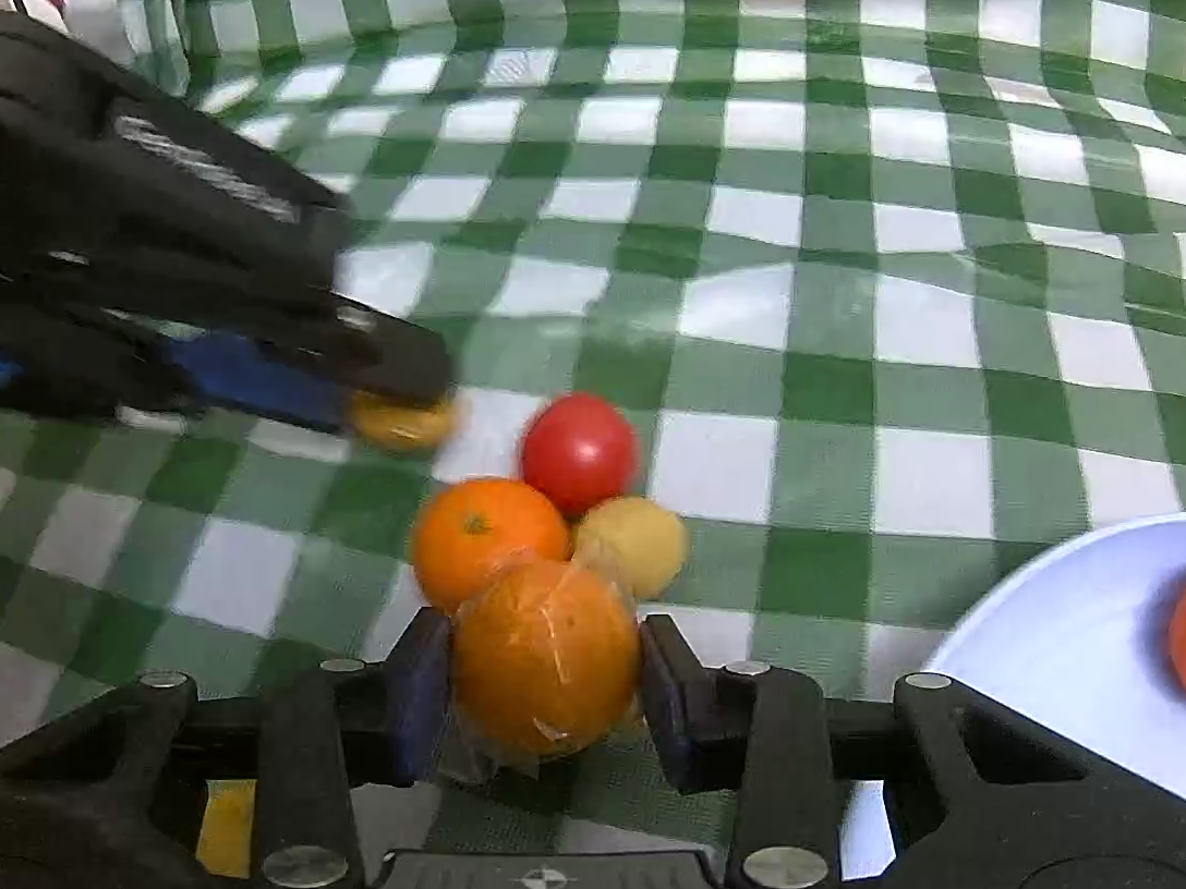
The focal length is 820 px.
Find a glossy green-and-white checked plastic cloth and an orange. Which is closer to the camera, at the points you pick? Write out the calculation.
Glossy green-and-white checked plastic cloth: pixel (932, 109), depth: about 29.8 cm
Orange: pixel (544, 650), depth: about 12.5 cm
Compare the depths: 12.5 < 29.8
Closer to the camera: orange
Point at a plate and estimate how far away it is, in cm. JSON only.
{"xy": [1077, 621], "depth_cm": 15.7}
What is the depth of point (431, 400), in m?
0.192
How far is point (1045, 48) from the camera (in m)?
0.315
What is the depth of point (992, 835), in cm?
5.6
